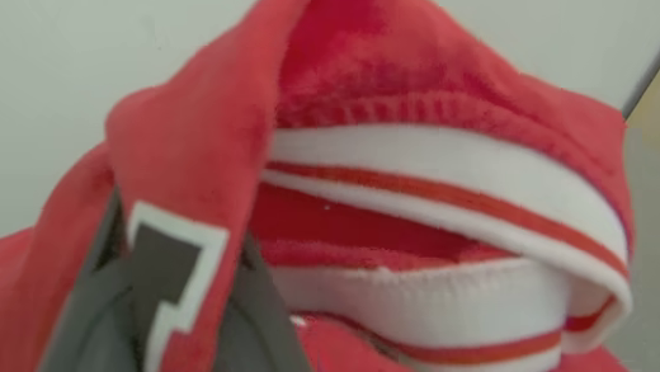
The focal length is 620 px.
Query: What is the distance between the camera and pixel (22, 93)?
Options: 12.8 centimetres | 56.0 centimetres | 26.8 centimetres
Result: 56.0 centimetres
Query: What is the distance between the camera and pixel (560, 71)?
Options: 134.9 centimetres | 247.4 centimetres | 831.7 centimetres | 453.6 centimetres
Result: 134.9 centimetres
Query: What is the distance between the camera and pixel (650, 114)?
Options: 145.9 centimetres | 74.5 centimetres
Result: 145.9 centimetres
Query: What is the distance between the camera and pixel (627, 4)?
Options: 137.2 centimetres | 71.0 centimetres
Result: 137.2 centimetres
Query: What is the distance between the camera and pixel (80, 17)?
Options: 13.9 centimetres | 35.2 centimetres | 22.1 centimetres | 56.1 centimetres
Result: 56.1 centimetres
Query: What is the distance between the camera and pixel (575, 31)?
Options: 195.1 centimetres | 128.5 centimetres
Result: 128.5 centimetres
